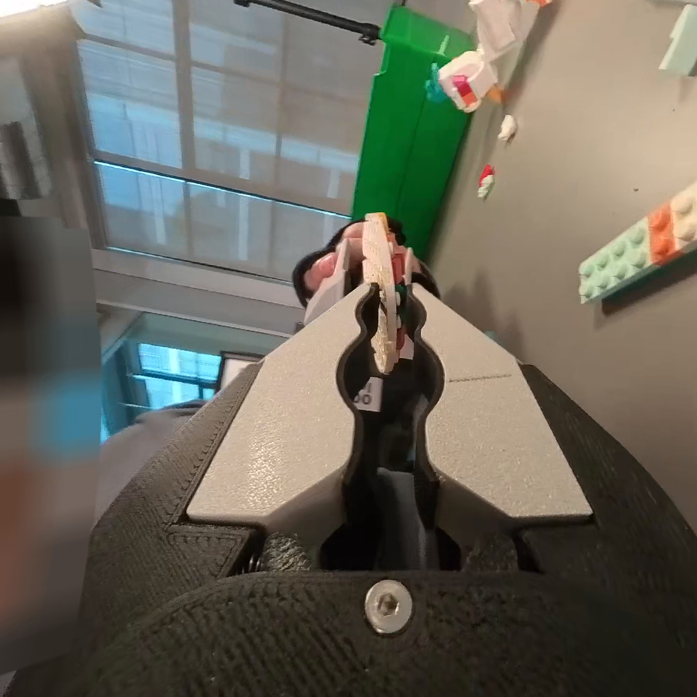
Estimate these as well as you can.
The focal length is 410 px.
<question>Tell me which of the bright green plastic bin near (407, 132) and the matte grey tabletop near (696, 416) is more distant from the lens.</question>
<answer>The bright green plastic bin</answer>
<question>How far is the surface at (661, 533) from where the picture was taken?</question>
<answer>5.8 cm</answer>
<question>The cream studded plate near (378, 263) — depth?</question>
<answer>14.1 cm</answer>
